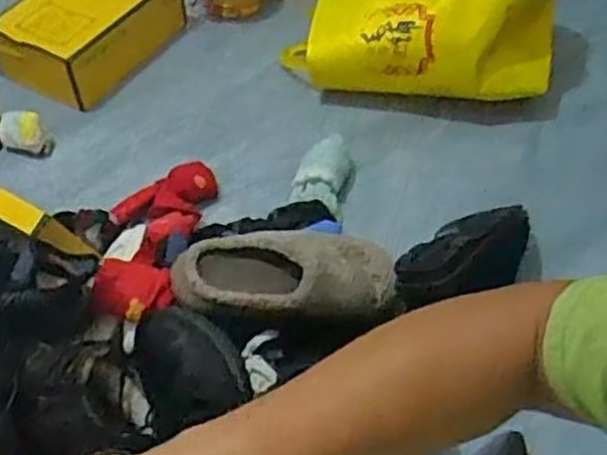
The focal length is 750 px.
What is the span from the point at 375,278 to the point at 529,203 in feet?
1.12

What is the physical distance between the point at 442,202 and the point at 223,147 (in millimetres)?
335

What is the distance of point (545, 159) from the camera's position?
1.15m

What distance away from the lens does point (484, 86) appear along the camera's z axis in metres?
1.15

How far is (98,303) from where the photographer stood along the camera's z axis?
0.84m

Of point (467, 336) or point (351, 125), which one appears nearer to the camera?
point (467, 336)

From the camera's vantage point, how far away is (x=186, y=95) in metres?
1.16

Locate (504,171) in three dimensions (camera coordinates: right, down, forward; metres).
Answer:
(0.304, -0.085, 1.121)

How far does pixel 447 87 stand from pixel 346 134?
0.577 ft

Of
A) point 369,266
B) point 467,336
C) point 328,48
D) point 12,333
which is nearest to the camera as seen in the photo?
point 467,336

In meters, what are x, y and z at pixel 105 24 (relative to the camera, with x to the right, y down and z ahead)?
(-0.324, -0.332, 1.235)

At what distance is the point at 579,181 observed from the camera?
1.13 meters

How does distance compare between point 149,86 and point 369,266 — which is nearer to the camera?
point 369,266

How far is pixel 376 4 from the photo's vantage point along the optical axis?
1.10m

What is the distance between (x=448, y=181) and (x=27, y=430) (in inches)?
25.70

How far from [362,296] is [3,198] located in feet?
1.39

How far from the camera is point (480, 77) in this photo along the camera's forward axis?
1137 mm

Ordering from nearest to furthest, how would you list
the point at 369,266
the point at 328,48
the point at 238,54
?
1. the point at 369,266
2. the point at 328,48
3. the point at 238,54

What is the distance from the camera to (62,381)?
0.78 meters

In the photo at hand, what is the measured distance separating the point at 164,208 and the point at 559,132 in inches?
24.68

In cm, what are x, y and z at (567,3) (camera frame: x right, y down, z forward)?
(49.2, -41.8, 136.9)

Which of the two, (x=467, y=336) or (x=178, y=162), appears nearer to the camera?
(x=467, y=336)

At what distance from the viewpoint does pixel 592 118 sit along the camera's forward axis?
1.20m
